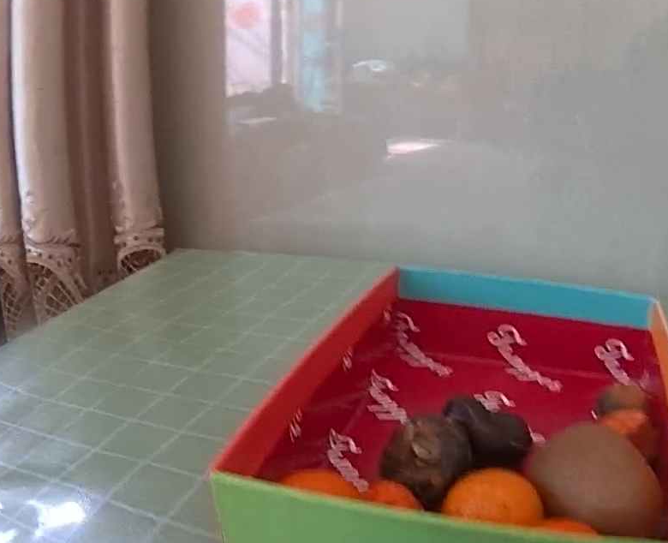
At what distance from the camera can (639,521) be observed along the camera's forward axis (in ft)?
0.662

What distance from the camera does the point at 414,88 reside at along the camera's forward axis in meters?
0.620

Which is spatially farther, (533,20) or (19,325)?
(19,325)

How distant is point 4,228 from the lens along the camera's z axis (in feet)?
2.196

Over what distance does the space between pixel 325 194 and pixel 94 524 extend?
1.571 feet

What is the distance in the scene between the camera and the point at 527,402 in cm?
34.9

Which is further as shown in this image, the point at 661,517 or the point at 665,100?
the point at 665,100

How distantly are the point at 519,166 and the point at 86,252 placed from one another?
483 mm

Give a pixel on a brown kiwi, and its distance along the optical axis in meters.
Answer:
(600, 483), 0.215 meters

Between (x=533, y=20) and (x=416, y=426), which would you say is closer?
(x=416, y=426)

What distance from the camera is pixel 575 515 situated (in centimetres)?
21.3

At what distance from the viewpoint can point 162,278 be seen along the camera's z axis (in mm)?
611

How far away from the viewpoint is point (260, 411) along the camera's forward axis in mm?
240

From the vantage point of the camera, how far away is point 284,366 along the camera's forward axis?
41.4 cm

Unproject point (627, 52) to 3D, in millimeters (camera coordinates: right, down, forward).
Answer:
(256, -214, 524)

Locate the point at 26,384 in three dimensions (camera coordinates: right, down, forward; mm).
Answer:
(-216, 68, 406)

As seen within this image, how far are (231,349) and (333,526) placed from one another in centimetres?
26.5

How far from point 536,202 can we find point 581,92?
117 millimetres
